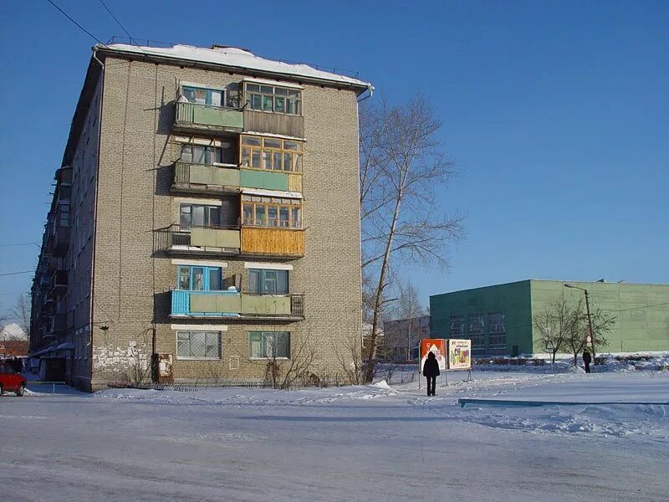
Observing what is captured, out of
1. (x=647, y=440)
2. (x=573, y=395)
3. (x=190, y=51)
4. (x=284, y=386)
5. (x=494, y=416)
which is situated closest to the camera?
(x=647, y=440)

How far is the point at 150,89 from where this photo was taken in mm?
32969

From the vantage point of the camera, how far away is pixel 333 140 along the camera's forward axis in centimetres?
3612

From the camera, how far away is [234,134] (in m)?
33.5

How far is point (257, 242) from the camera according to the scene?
108ft

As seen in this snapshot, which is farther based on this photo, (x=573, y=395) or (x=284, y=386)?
(x=284, y=386)

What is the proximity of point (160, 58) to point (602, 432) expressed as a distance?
2654 cm

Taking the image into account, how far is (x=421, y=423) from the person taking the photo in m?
15.9

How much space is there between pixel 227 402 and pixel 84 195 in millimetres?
19895

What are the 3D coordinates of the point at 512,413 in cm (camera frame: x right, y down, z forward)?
(420, 385, 1681)

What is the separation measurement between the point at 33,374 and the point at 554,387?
169ft

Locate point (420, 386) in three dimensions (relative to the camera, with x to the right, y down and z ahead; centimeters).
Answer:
(382, 606, 3169)

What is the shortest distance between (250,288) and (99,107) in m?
11.0

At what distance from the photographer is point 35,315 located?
262ft

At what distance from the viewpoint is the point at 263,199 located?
33.4 meters

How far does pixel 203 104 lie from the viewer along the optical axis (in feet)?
110

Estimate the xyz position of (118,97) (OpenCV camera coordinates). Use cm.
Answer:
(-984, -698, 3234)

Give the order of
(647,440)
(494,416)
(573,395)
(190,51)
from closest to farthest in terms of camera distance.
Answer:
(647,440), (494,416), (573,395), (190,51)

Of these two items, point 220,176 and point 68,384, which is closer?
point 220,176

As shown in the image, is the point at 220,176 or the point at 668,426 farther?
the point at 220,176

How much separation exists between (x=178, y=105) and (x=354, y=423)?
20509 mm

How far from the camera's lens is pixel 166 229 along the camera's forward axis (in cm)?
3231

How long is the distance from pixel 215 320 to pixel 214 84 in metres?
11.3
